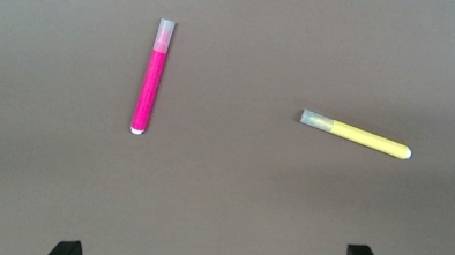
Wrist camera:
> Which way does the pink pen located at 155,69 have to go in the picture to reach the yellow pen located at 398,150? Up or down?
down
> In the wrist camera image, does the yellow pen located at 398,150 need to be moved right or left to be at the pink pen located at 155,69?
left
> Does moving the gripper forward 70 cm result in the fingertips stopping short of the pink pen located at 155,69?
no
